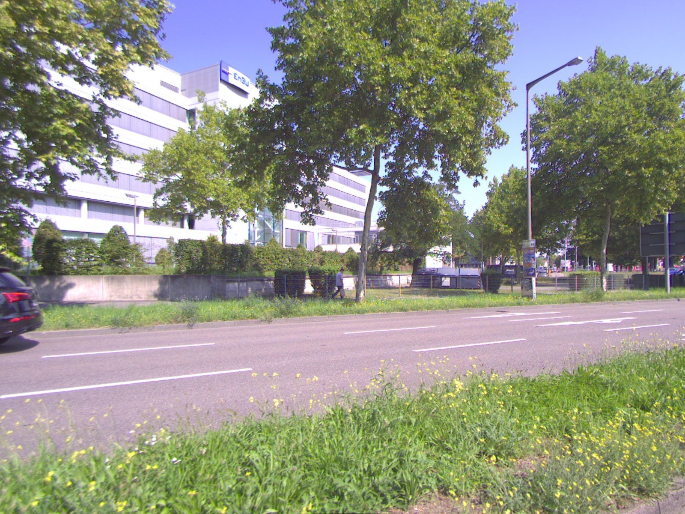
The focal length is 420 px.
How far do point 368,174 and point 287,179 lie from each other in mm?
3197

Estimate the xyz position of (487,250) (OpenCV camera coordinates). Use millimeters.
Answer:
(23136, -929, 66633)

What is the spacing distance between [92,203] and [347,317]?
48883mm

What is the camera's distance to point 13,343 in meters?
8.80

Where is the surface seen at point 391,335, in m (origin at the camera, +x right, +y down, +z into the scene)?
(1.07, 1.64, 9.10)

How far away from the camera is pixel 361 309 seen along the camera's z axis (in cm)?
1434

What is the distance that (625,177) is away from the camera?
754 inches

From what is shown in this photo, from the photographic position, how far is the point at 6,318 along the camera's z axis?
25.7 ft

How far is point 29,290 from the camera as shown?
7.98m

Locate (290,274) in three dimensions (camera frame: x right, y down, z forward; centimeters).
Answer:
(-305, 97, 2462)

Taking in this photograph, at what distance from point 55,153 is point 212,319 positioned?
5.65m

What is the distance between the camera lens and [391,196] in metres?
19.4

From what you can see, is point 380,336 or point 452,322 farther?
point 452,322

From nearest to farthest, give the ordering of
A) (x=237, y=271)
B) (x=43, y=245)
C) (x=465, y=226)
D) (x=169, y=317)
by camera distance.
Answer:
(x=169, y=317) < (x=43, y=245) < (x=237, y=271) < (x=465, y=226)

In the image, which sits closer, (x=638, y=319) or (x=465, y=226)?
(x=638, y=319)

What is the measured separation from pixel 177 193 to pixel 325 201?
20.4 meters

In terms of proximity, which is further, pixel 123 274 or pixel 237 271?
pixel 237 271

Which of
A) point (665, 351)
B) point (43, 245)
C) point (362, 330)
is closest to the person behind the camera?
point (665, 351)

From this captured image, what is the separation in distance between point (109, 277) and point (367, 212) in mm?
12871

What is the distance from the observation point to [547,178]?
948 inches

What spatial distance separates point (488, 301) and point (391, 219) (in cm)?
521

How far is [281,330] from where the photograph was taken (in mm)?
10231

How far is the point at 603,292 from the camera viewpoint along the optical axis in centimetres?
2110
